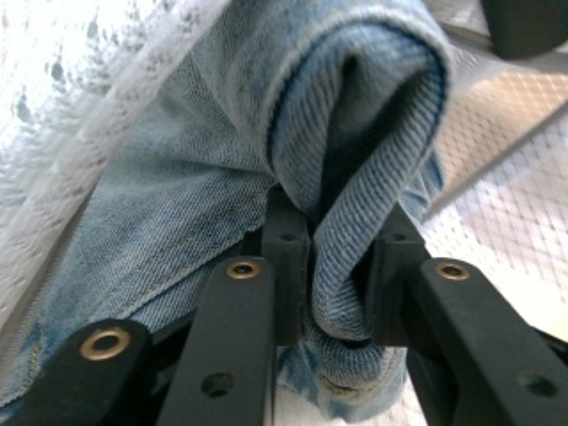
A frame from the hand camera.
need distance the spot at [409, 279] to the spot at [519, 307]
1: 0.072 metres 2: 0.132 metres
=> 2
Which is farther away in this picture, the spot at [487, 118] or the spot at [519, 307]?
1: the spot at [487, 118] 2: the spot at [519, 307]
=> 1
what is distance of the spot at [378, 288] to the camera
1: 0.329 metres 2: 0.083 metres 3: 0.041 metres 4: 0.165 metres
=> 2
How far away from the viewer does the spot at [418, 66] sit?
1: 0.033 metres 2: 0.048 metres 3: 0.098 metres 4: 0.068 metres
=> 4
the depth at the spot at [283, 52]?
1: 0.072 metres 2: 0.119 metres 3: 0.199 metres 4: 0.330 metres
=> 1
